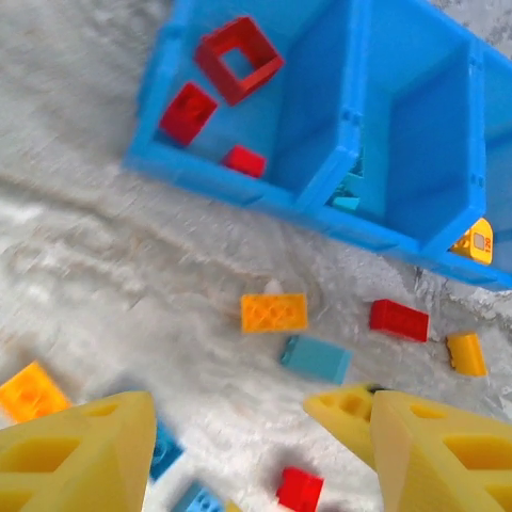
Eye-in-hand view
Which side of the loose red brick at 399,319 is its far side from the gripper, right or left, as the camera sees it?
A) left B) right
B)

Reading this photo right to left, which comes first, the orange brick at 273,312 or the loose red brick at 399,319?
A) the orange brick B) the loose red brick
B)

